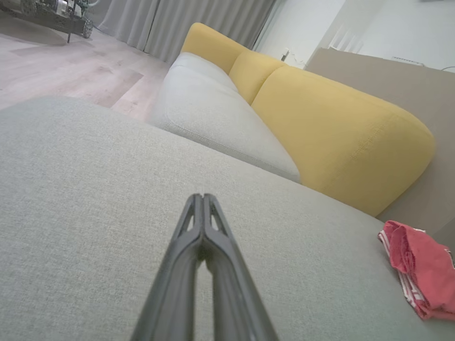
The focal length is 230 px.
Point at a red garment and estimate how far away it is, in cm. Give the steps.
Pixel: (421, 258)
Edge pixels: (404, 224), (447, 319)
Size in the image = √((447 - 404)² + (319 - 224)²) = 104 px
Real size ≈ 17.2 cm
Distance from the camera = focal length × real size / size in the image = 230 × 17.2 / 104 = 38.0 cm
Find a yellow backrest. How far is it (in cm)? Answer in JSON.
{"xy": [358, 143], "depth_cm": 72.6}
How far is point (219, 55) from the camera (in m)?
2.64
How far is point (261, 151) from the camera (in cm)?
78.1
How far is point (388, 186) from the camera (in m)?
0.78
